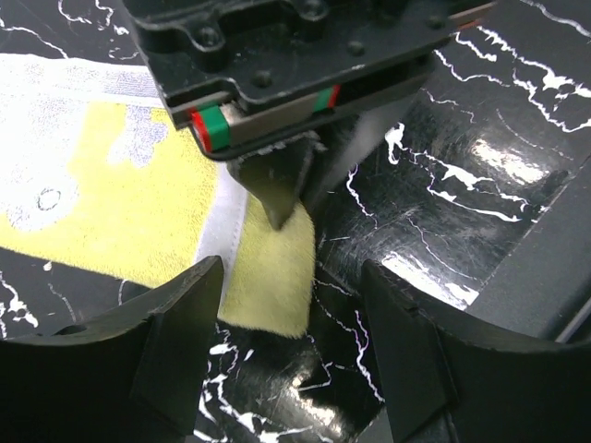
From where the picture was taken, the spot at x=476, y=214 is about 17.1 cm away.
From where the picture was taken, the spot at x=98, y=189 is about 22.1 cm away.
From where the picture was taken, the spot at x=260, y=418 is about 17.5 cm away.
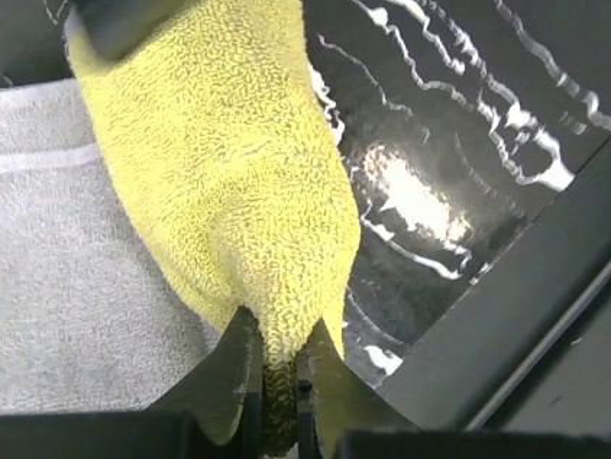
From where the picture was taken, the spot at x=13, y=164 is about 19.0 cm away.
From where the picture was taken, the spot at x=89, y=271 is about 18.9 cm away.
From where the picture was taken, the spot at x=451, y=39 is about 23.6 cm away.
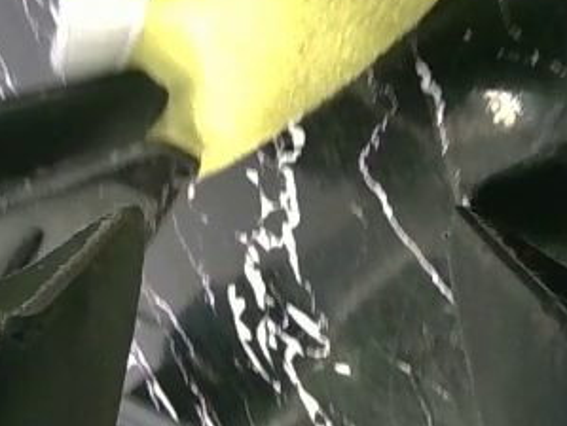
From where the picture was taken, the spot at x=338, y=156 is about 17.2 cm away.
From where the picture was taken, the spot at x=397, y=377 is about 20.0 cm away.
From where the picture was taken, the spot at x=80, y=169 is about 16.1 cm away.
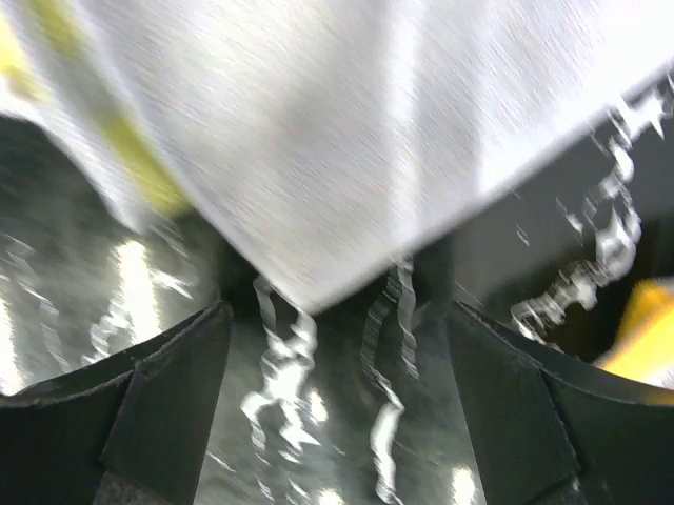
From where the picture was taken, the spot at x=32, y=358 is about 14.7 cm away.
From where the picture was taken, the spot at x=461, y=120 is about 14.4 cm away.
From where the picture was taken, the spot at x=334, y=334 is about 16.0 cm away.
